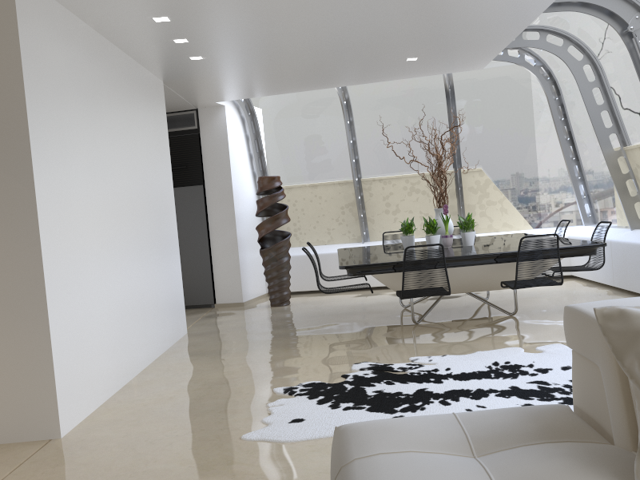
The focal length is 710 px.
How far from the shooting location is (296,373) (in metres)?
5.67

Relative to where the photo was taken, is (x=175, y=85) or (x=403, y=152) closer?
(x=175, y=85)

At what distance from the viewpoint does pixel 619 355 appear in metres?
2.00

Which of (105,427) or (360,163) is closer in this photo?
(105,427)

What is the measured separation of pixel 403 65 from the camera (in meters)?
8.33

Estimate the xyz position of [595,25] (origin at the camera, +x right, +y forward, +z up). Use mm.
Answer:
(3051, 7702, 2371)

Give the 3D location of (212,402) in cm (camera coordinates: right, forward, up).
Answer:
(-75, 501, -114)

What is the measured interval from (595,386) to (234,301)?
326 inches

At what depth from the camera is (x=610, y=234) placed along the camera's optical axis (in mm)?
8788

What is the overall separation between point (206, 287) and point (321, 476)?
23.8 ft

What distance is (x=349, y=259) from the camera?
715 cm

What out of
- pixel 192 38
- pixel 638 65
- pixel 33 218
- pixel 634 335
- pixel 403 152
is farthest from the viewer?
pixel 403 152

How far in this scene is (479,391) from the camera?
15.0ft

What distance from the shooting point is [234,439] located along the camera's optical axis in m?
4.13

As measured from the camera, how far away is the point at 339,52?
24.1 ft

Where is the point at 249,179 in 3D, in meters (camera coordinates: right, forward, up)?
(-1.08, 10.95, 0.93)

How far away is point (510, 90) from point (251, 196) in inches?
164

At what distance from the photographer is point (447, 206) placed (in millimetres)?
7767

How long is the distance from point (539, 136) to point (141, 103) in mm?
5832

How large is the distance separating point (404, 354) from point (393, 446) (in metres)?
3.75

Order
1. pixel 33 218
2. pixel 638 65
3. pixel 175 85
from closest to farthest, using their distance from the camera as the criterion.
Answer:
1. pixel 33 218
2. pixel 638 65
3. pixel 175 85

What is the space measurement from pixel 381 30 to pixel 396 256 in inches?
85.4
